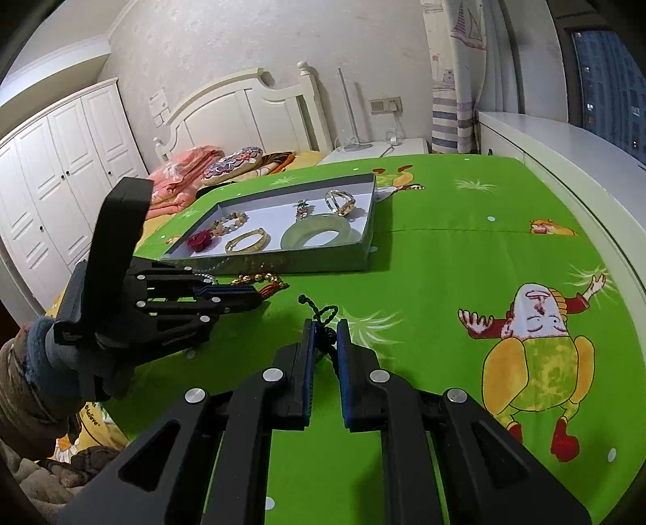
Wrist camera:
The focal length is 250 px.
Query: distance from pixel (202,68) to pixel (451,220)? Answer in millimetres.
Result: 1927
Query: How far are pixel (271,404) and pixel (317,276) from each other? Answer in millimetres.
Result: 178
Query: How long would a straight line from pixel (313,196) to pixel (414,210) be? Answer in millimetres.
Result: 161
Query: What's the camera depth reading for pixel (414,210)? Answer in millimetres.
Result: 287
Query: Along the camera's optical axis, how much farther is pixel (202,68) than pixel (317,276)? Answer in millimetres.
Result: 941
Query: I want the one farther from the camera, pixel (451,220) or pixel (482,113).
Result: pixel (482,113)
